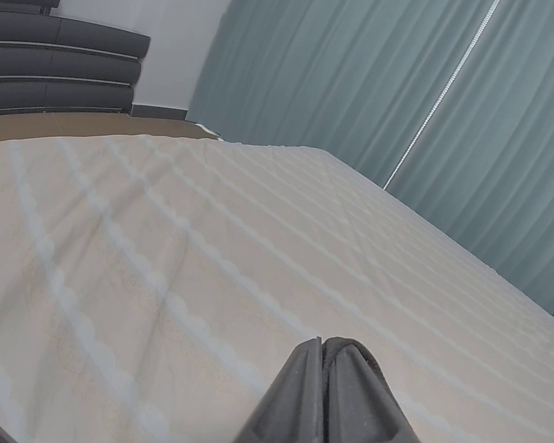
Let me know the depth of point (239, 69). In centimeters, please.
158.9 cm
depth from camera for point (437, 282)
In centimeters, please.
45.1 cm
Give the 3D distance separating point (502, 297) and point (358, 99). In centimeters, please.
115.3 cm
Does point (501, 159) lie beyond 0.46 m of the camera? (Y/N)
Y
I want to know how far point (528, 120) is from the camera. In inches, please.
29.6 in
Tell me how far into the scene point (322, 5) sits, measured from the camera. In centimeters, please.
116.7 cm
